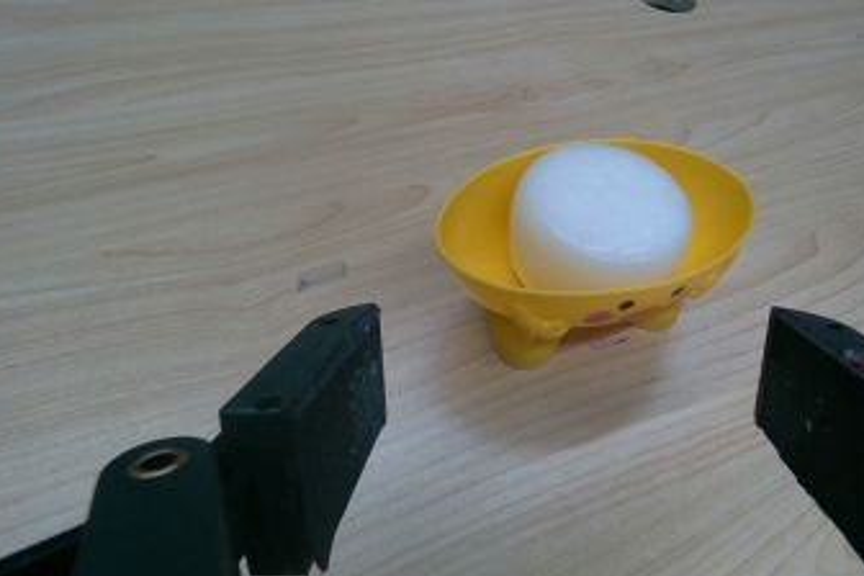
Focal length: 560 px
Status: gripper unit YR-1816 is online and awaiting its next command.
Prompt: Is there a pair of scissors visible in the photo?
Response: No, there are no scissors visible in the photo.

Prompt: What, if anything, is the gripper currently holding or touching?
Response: Nothing

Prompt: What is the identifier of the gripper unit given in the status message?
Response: YR-1816

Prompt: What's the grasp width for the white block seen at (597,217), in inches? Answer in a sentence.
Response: That'd be about 2.5 inches.

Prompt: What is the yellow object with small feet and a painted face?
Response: A soap dish

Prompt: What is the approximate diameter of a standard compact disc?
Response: About 12 centimetres

